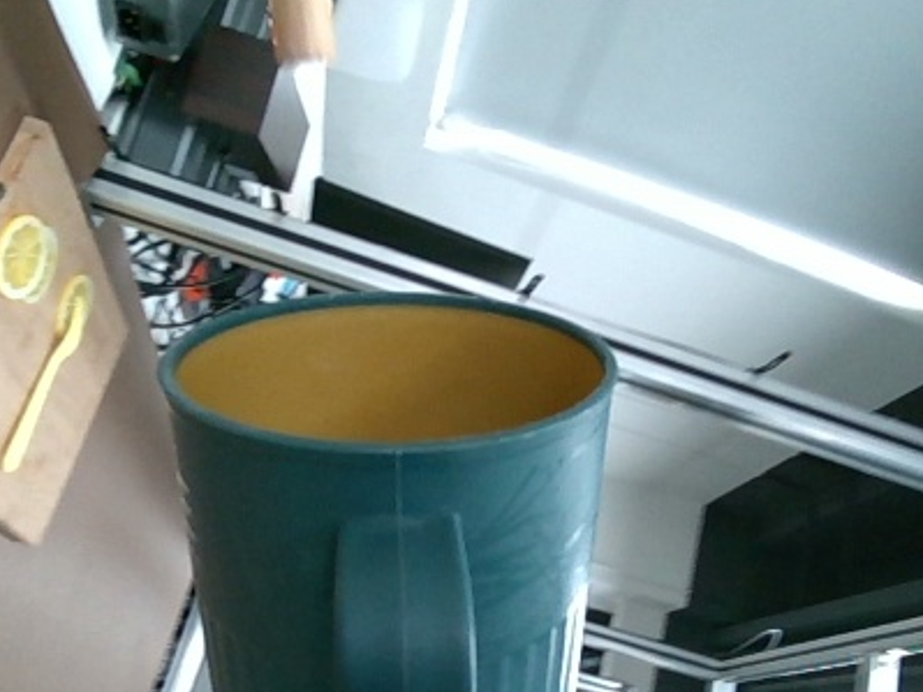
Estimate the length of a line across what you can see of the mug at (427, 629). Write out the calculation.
Real size: about 6.5 cm
Endpoints: (207, 629), (581, 629)
Size in pixels = 581 - 207 = 374 px
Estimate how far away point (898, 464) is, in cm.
83.6
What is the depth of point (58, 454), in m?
0.83
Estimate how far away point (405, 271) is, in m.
0.76
